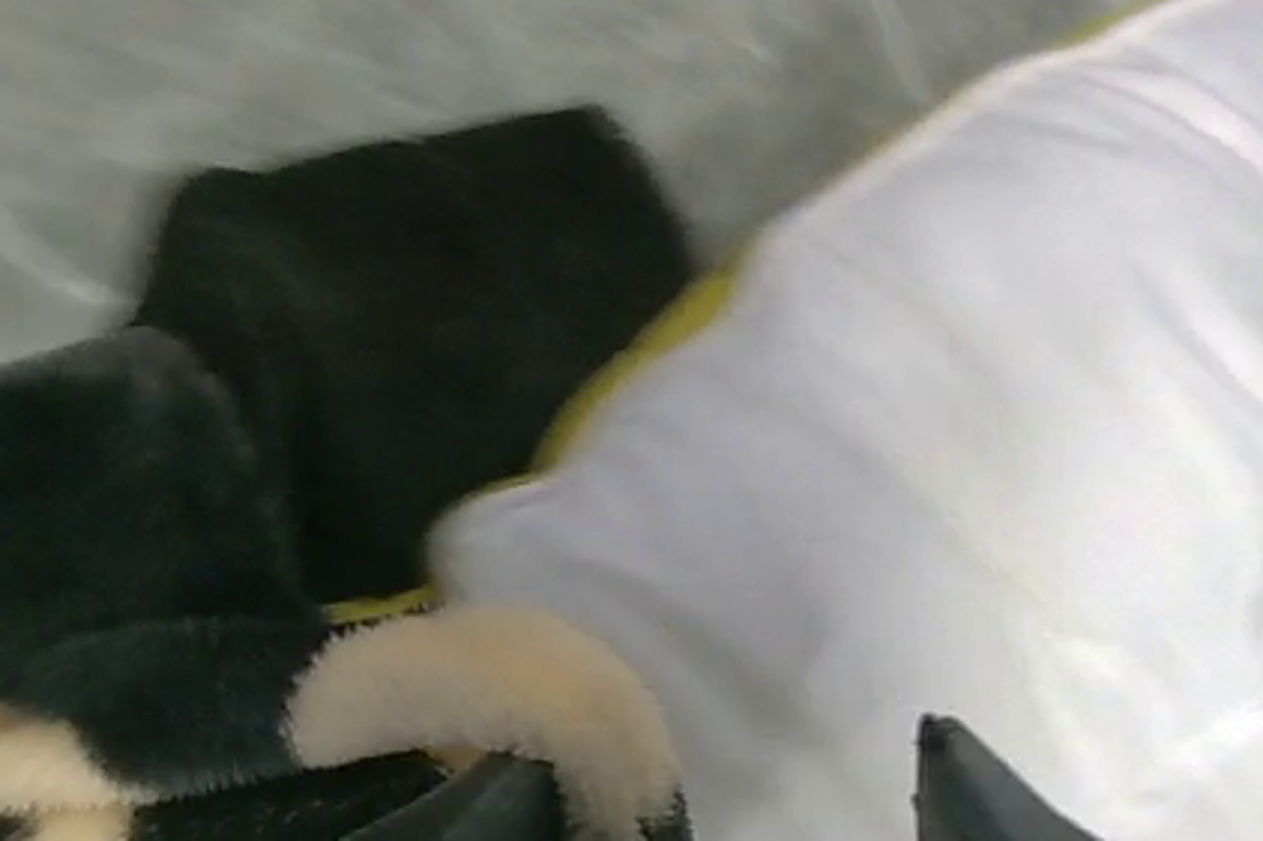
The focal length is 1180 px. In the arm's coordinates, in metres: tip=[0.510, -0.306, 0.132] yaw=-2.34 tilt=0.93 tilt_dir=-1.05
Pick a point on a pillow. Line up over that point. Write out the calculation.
Pillow: pixel (980, 456)
Going straight down, the gripper lands at: (684, 708)
Gap right in the picture ≈ 0.051 m
Gap up in the picture ≈ 0.041 m
Picture right, in the arm's axes = (cos(yaw), sin(yaw)) = (cos(-2.34), sin(-2.34)) = (-0.696, -0.718)
Picture up, in the arm's axes = (-sin(yaw), cos(yaw)) = (0.718, -0.696)
Move = gap right · picture right + gap up · picture up = 0.051 · (-0.696, -0.718) + 0.041 · (0.718, -0.696) = (-0.006, -0.065) m
Target = tip + move = (0.510, -0.306) + (-0.006, -0.065) = (0.504, -0.371) m
Distance to move = √((-0.006)² + (-0.065)²) = 0.065 m
Lined up before moving (within 0.02 m)? 0.065 ≥ 0.02, so no
